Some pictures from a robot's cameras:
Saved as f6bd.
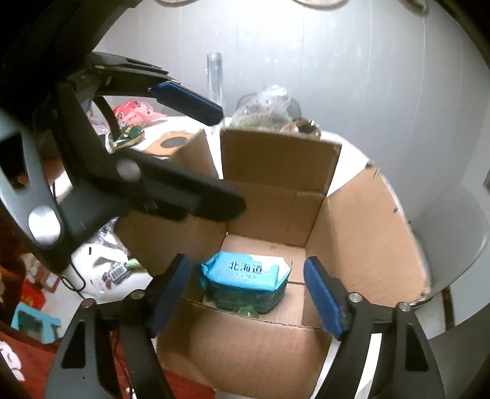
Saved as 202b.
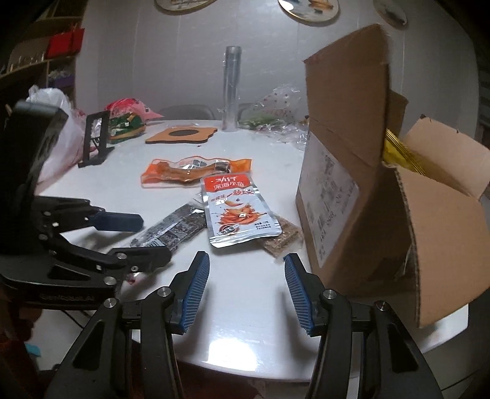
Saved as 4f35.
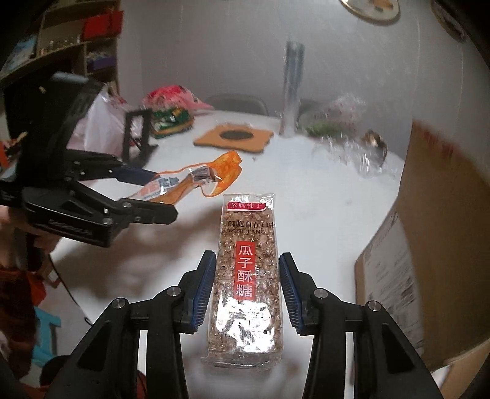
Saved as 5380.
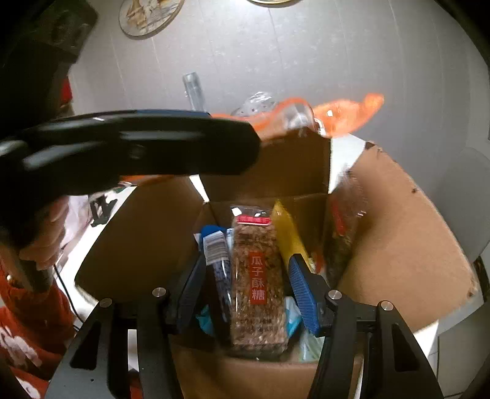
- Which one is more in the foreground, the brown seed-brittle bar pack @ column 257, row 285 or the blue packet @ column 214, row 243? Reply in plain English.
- Should be the brown seed-brittle bar pack.
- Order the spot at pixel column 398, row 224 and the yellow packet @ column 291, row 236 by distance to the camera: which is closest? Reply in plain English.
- The spot at pixel column 398, row 224, I think.
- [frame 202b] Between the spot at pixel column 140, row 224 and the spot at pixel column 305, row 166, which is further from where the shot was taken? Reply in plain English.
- Probably the spot at pixel column 305, row 166.
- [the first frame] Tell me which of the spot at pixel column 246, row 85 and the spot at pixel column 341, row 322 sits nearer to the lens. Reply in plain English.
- Going with the spot at pixel column 341, row 322.
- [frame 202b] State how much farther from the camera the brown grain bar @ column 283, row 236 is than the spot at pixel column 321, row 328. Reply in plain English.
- 119 mm farther.
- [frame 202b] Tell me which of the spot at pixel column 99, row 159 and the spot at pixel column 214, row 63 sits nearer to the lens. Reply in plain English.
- The spot at pixel column 99, row 159 is the nearer one.
